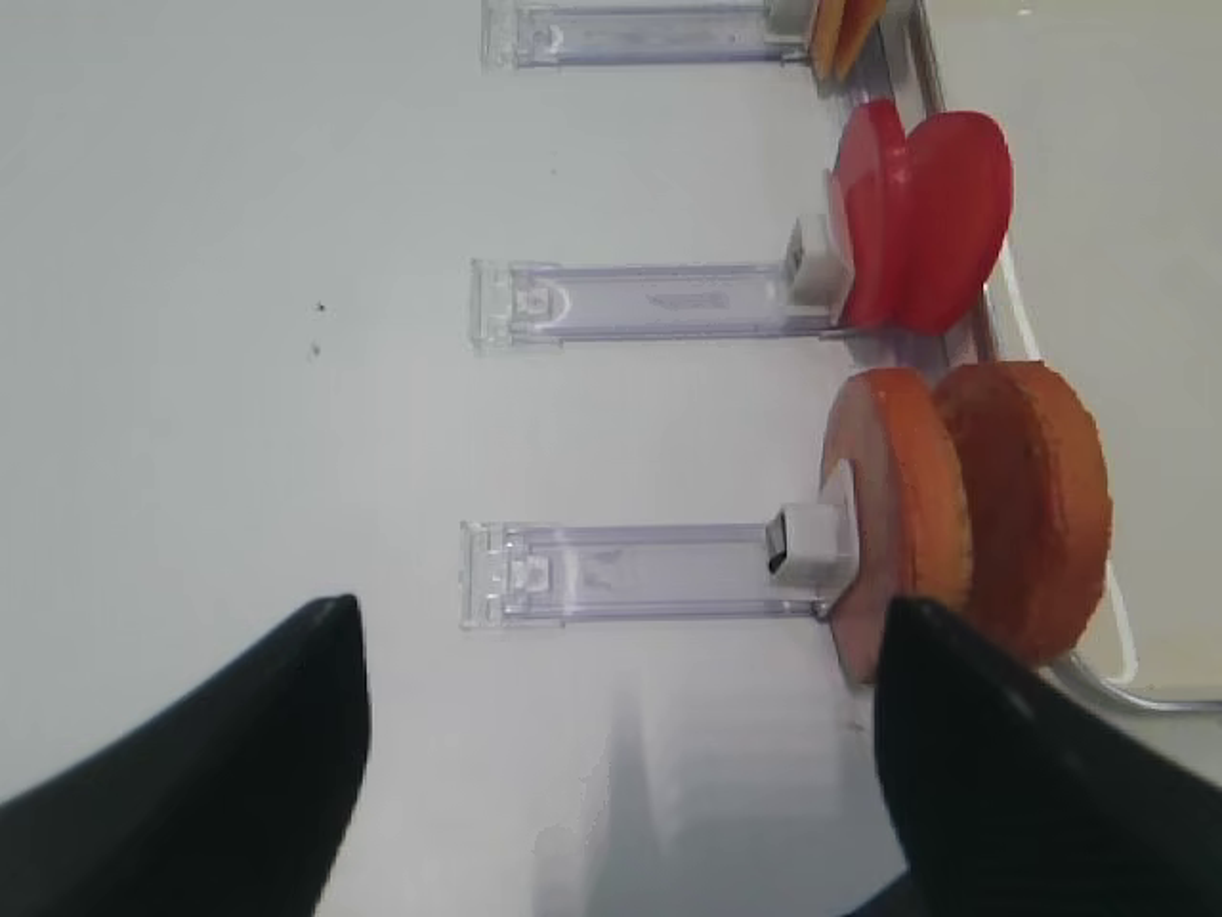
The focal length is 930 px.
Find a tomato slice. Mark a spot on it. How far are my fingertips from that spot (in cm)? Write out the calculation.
Where the fingertips would meet: at (620, 631), depth ≈ 12.1 cm
Tomato slice: at (961, 163), depth ≈ 31.7 cm
Ahead = object depth - fingertip depth = 31.7 - 12.1 = 19.6 cm
Right of the fingertips ≈ 11.6 cm
Down from the fingertips ≈ -11.3 cm
Distance = sqrt(ahead^2 + right^2 + down^2) = sqrt(19.6^2 + 11.6^2 + (-11.3)^2) = 25.4 cm
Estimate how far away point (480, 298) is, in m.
0.38
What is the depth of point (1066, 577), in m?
0.24
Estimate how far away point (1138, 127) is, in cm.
41.6
